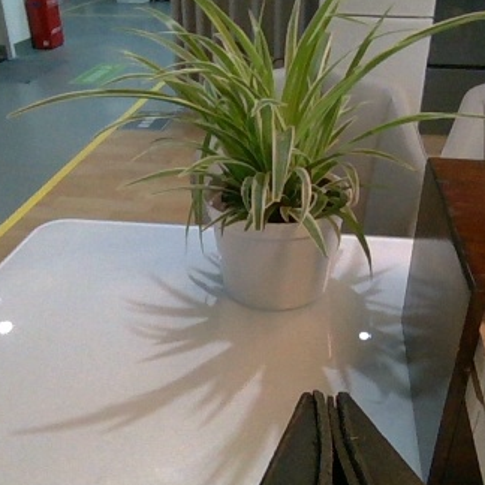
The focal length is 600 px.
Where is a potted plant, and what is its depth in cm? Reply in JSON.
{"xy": [253, 189], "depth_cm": 58.3}
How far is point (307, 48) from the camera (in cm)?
66.1
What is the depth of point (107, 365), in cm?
64.8
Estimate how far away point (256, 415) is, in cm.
58.8
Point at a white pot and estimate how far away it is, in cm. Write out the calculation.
Pixel: (276, 268)
Opposite edges: (221, 267), (329, 264)
Size in pixels = √((329 − 221)² + (267 − 264)²) = 108 px
Actual size ≈ 13.1 cm
Depth = focal length × actual size ÷ size in pixels = 600 × 13.1 ÷ 108 = 72.8 cm
